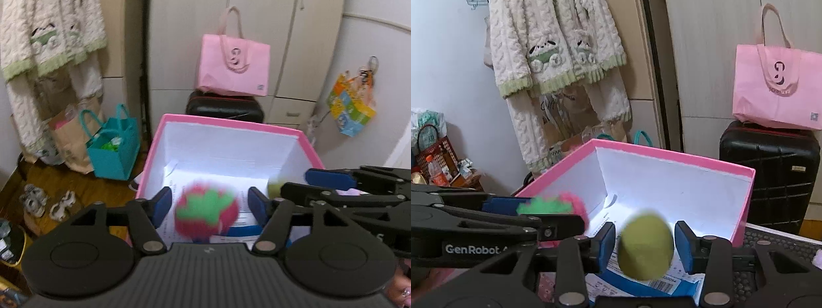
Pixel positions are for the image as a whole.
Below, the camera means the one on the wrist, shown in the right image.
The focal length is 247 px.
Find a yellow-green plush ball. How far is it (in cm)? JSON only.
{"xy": [646, 246], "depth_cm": 12.9}
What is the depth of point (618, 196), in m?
0.348
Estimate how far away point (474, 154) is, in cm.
117.0
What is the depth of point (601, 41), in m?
0.908
